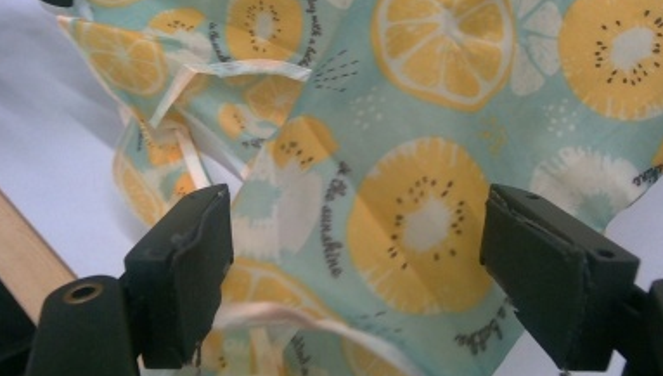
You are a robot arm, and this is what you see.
Q: What is the distance between point [367, 281] and point [390, 155], measured point to point, in centimetres? Answer in JSON.
A: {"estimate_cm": 4.2}
Q: What is the distance between point [347, 196] and point [549, 321], measured point to point, in centimetres? Answer in JSON.
A: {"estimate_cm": 6.8}
Q: What is the distance between point [514, 52] and point [575, 77], measured point to point, in centimetres? Answer in JSON.
A: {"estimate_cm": 2.1}
Q: Relative to the camera, is point [549, 321] nearer than point [37, 231]? Answer in JSON.
A: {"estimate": true}
Q: I'd like the distance from the camera to point [367, 281]. Report lengths in centimetres. Answer in JSON.
A: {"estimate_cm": 12.2}
Q: What's the depth to point [575, 77], in centimetres? Answer in JSON.
A: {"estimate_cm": 12.0}
Q: I'd like the distance from the camera to point [514, 52]. Report lengths in centimetres. Answer in JSON.
A: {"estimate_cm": 11.9}
